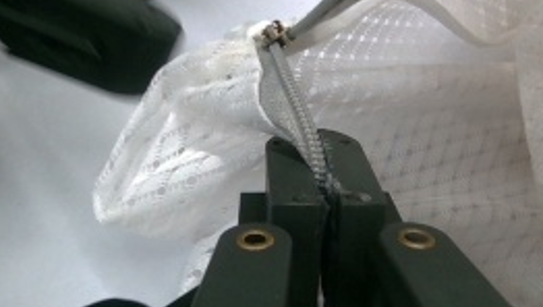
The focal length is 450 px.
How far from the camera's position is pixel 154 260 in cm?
13.1

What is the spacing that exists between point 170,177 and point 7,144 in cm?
9.1

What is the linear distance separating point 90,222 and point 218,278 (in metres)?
0.10

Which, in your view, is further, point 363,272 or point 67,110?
point 67,110

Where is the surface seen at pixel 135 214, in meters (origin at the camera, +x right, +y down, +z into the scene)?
(-0.040, 0.018, 0.135)

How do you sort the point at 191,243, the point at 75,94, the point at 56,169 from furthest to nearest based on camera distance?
the point at 75,94, the point at 56,169, the point at 191,243

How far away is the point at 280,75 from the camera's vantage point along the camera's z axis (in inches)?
4.17

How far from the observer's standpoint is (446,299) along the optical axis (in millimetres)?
58

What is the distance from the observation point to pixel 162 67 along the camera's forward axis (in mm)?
114

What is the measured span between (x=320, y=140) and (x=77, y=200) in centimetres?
9.8

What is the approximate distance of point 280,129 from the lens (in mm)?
103

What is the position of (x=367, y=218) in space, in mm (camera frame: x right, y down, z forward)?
(17, 11, 77)

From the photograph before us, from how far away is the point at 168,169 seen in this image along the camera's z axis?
0.12m

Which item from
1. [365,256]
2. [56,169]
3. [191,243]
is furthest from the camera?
[56,169]

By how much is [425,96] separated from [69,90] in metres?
0.14

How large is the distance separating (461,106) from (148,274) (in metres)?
0.12

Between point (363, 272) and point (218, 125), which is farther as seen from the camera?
point (218, 125)

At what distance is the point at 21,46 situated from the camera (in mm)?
115

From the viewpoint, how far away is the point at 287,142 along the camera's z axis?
10.1 cm

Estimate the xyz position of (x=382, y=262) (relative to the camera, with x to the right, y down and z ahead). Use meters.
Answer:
(0.017, 0.017, 0.070)

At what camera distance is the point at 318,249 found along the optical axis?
0.08 meters

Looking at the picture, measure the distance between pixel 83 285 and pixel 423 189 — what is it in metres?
0.11
